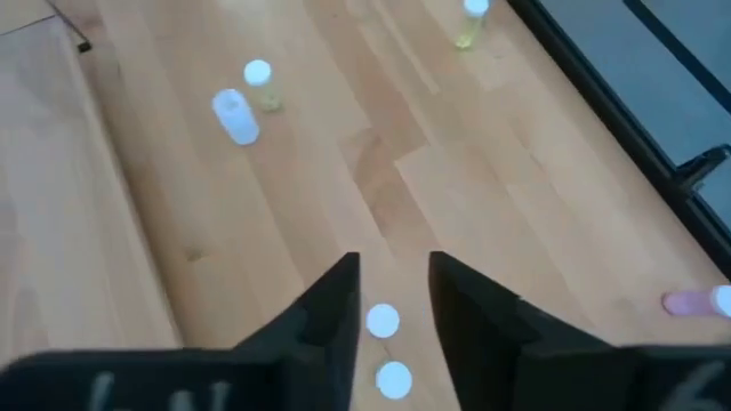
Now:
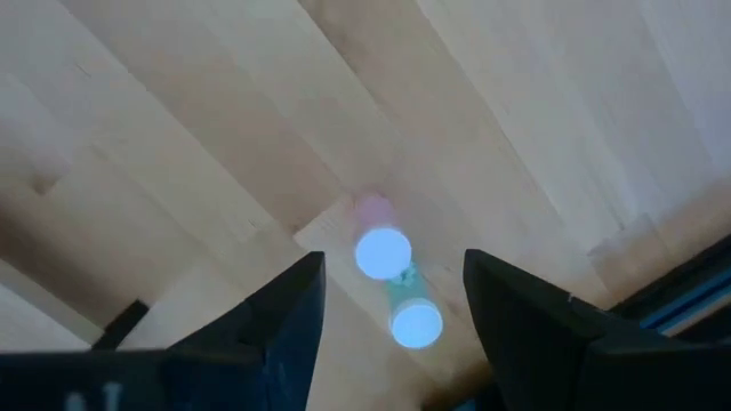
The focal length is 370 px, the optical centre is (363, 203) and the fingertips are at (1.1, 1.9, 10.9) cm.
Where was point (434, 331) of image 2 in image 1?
[406, 384]
